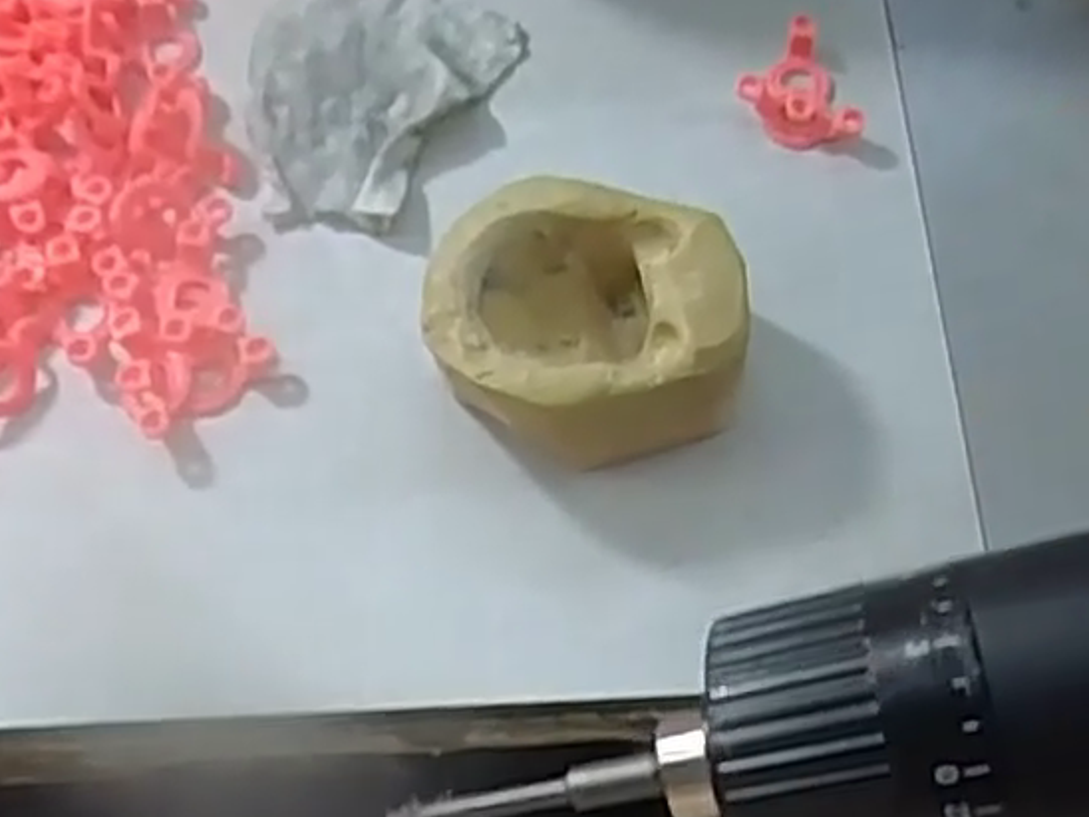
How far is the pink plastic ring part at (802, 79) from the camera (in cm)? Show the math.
Edge pixels: (794, 16), (858, 136)
True size ≈ 3.6 cm
Size in the image = √((858 - 794)² + (136 - 16)²) = 136 px
Focal length ≈ 1300 px
Depth = focal length × true size / size in the image = 1300 × 3.6 / 136 = 34.4 cm
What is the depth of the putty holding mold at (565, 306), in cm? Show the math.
Edge pixels: (420, 320), (750, 320)
True size ≈ 7.5 cm
Size in the image = 750 - 420 = 330 px
Depth = focal length × true size / size in the image = 1300 × 7.5 / 330 = 29.5 cm
